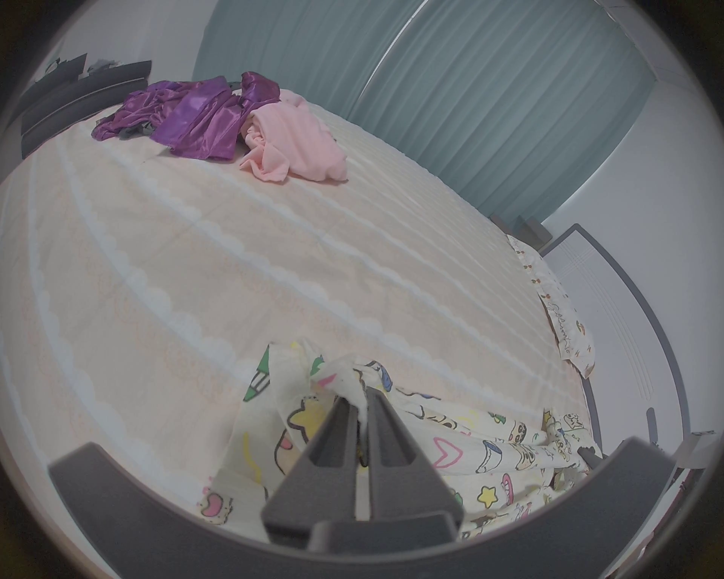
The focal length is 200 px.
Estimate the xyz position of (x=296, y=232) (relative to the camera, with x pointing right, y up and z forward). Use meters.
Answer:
(-0.066, 0.059, 0.193)

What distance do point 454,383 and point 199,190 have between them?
1.095ft

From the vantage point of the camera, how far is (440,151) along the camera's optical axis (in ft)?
3.553

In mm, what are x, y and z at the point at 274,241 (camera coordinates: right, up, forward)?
(-81, 46, 173)

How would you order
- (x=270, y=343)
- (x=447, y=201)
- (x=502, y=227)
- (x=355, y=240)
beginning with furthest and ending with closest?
(x=502, y=227) → (x=447, y=201) → (x=355, y=240) → (x=270, y=343)

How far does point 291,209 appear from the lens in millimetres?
210

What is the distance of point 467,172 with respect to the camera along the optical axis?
113.9 centimetres

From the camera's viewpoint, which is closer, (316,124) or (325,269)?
(325,269)

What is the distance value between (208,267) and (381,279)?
160 mm

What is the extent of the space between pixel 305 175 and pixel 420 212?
264 millimetres

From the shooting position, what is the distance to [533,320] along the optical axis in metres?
0.429

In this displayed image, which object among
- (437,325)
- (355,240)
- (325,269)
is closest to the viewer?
(325,269)

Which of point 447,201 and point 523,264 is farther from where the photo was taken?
point 523,264

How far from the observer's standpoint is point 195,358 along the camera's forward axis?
0.092 meters

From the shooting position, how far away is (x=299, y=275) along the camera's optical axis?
0.536 feet

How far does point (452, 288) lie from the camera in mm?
277

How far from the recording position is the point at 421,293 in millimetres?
227

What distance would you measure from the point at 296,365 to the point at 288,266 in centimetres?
8.8

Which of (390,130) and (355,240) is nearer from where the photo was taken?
(355,240)

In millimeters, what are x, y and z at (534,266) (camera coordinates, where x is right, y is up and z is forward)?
(809, 107, 720)

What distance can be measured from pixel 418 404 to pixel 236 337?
0.135 metres

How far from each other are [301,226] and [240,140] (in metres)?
0.229

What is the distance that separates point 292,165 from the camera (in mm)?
238
